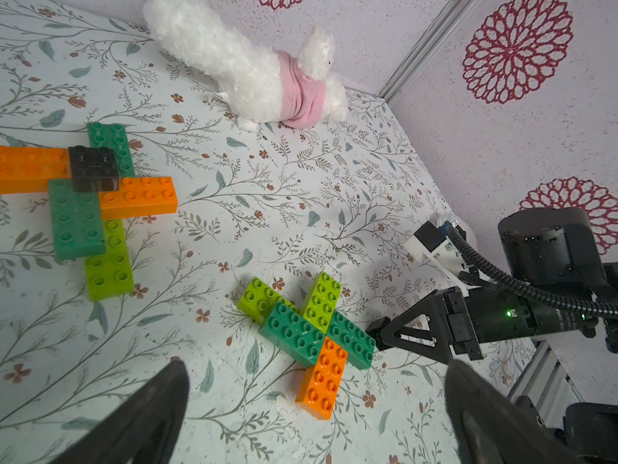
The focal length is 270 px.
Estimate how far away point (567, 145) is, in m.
0.558
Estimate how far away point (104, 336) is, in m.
0.228
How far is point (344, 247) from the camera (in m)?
0.428
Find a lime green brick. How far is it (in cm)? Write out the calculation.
Pixel: (321, 299)
Edge pixels: (312, 324), (330, 276)
Size in the image = √((330 − 312)² + (324 − 276)²) = 51 px
True size ≈ 5.8 cm
Depth = focal length × true size ÷ size in the image = 270 × 5.8 ÷ 51 = 30.7 cm
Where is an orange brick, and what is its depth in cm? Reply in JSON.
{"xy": [23, 168], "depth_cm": 22.4}
